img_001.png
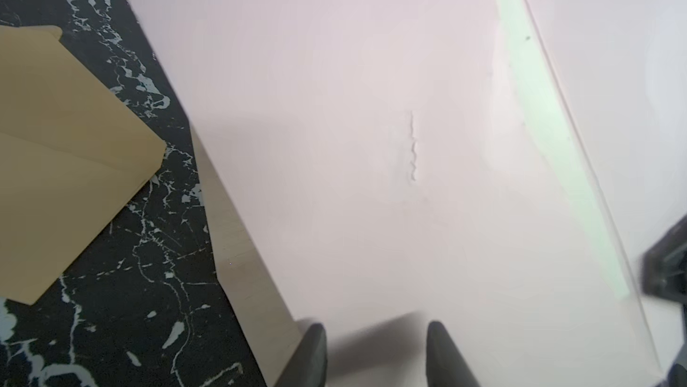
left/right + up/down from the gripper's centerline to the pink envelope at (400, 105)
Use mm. right 6; up 61
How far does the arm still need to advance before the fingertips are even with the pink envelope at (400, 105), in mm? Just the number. 23
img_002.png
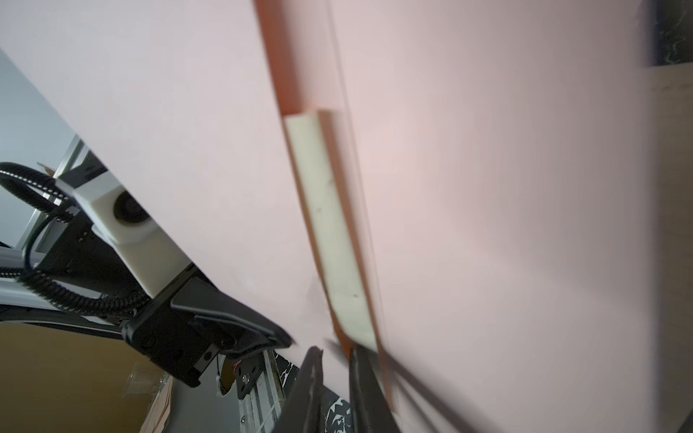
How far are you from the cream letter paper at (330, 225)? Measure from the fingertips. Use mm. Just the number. 60
